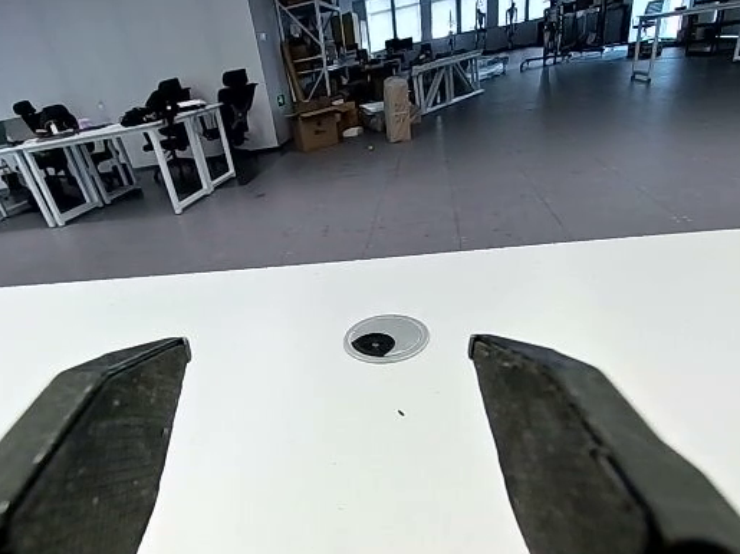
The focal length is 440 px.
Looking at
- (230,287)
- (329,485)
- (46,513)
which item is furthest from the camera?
(230,287)

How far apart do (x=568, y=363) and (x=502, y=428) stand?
0.069 ft

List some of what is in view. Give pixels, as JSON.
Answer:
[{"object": "round cable port", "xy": [385, 337]}]

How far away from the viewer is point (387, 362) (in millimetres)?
274

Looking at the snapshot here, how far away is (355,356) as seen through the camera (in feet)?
0.927

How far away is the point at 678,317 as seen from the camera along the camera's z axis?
0.281m

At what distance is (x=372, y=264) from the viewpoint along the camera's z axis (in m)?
0.400

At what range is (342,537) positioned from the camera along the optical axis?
0.568 feet

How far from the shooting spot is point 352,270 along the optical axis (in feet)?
1.301

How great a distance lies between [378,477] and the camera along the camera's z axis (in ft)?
0.650

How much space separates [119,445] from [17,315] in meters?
0.465

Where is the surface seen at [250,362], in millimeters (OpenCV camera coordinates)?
(-83, 59, 292)

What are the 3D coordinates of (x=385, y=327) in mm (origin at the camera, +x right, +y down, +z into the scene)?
(11, 36, 308)

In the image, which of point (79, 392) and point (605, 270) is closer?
point (79, 392)

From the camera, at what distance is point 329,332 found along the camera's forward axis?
0.313 meters

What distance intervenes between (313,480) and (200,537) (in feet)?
0.183

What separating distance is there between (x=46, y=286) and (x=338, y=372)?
1.300ft

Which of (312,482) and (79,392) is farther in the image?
(312,482)
